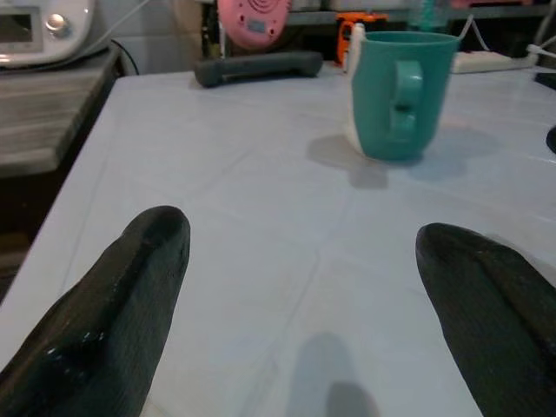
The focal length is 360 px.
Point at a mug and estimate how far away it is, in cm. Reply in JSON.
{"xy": [400, 71], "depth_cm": 23.9}
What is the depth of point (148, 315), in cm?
7.2
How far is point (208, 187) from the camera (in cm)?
28.0
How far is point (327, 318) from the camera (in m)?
0.17
